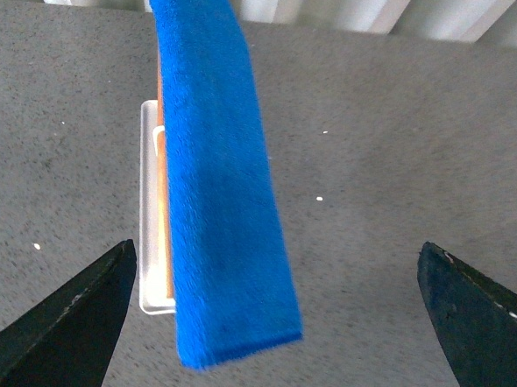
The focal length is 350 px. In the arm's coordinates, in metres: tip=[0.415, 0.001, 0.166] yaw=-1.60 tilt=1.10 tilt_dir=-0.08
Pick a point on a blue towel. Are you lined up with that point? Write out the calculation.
Blue towel: at (237, 310)
Going straight down, the gripper lands at: (235, 329)
Offset right in the picture ≈ 0.002 m
Offset up in the picture ≈ 0.011 m
Picture right, in the arm's axes = (cos(yaw), sin(yaw)) = (cos(-1.60), sin(-1.60)) = (-0.029, -1.000)
Picture up, in the arm's axes = (-sin(yaw), cos(yaw)) = (1.000, -0.029)
Move = offset right * picture right + offset up * picture up = 0.002 * (-0.029, -1.000) + 0.011 * (1.000, -0.029) = (0.011, -0.002) m
Target = tip + move = (0.415, 0.001) + (0.011, -0.002) = (0.426, -0.001) m
Distance to move = sqrt(0.011^2 + (-0.002)^2) = 0.011 m
Lined up (within 0.02 m)? 0.011 < 0.02, so yes
